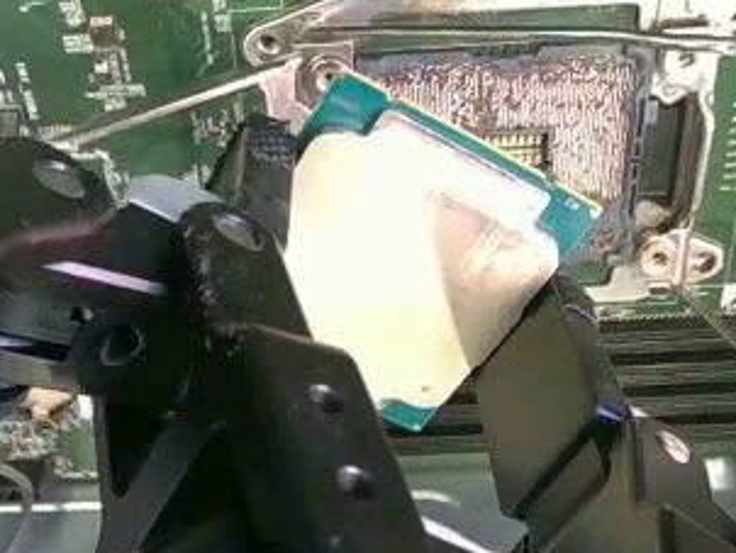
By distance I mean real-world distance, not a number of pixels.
measured distance the point at (413, 208) to the point at (447, 252): 0.9 centimetres
depth of the point at (447, 252): 14.3 centimetres
deeper of the point at (320, 498) and the point at (413, 208): The point at (413, 208)
the point at (498, 252)-to-point at (74, 69) depth gap: 5.3 centimetres
the point at (332, 264) depth value: 14.3 centimetres
camera depth of the point at (483, 300): 14.8 centimetres
